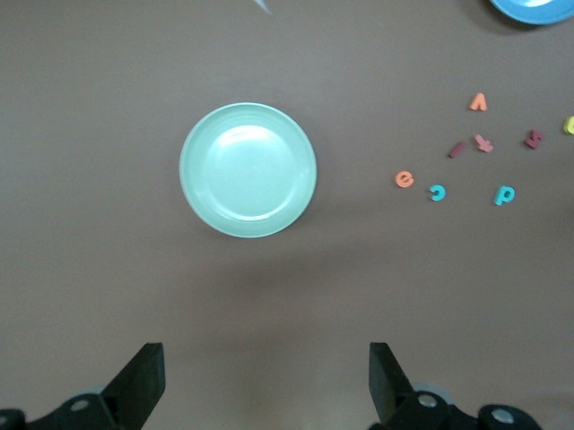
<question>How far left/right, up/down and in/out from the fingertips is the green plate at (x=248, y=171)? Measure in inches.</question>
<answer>left: 2.1 inches / up: 4.0 inches / forward: 14.7 inches</answer>
